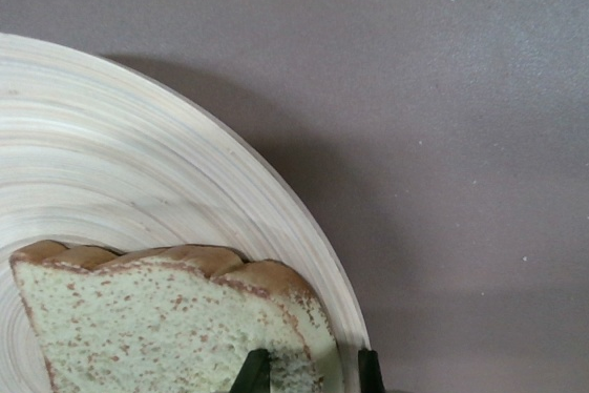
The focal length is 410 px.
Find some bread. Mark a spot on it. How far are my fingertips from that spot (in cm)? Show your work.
Where the fingertips would meet: at (311, 372), depth ~ 16.4 cm
Bread: at (154, 328), depth ~ 16.0 cm
Ahead = object depth - fingertip depth = 16.0 - 16.4 = -0.4 cm
Right of the fingertips ~ -6.2 cm
Down from the fingertips ~ -1.9 cm
Straight-line distance = sqrt(ahead**2 + right**2 + down**2) = sqrt((-0.4)**2 + (-6.2)**2 + (-1.9)**2) = 6.5 cm
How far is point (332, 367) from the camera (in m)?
0.158
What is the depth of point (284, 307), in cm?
14.7
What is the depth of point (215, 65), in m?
0.170
